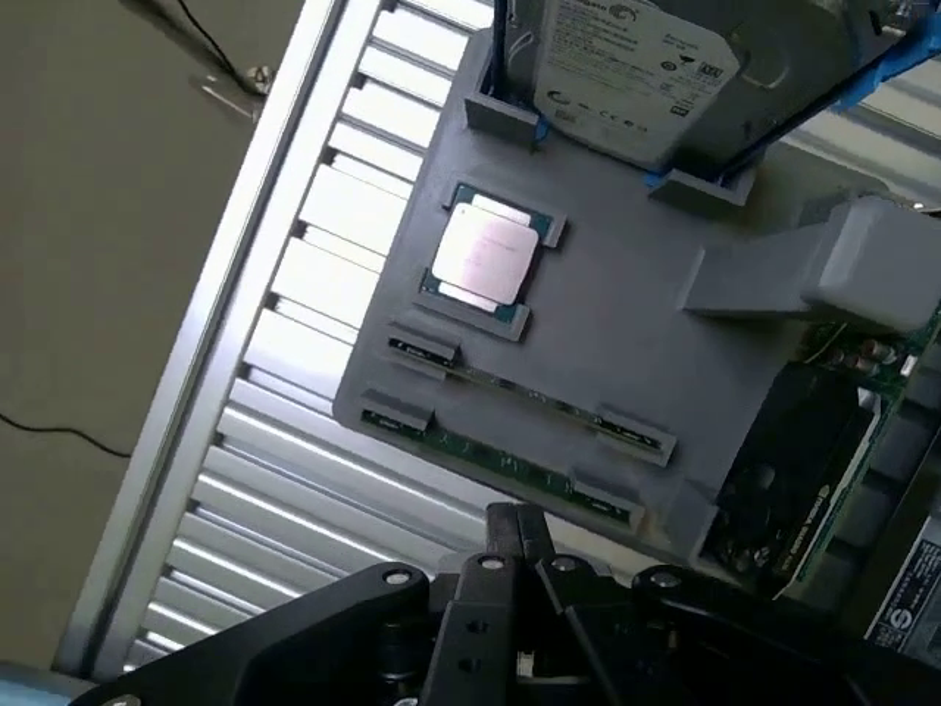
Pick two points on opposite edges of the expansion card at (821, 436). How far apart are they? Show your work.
Real size ~ 5.0 cm
Edge pixels: (763, 406), (868, 460)
Size in the image = sqrt((868 - 763)**2 + (460 - 406)**2) = 118 px
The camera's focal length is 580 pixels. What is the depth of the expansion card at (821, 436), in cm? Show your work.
Distance from the camera = focal length * real size / size in the image = 580 * 5.0 / 118 = 24.6 cm
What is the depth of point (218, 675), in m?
0.075
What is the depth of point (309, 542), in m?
0.311
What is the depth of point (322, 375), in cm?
30.2
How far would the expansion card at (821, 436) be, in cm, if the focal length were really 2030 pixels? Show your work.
Distance from the camera = focal length * real size / size in the image = 2030 * 5.0 / 118 = 86.0 cm
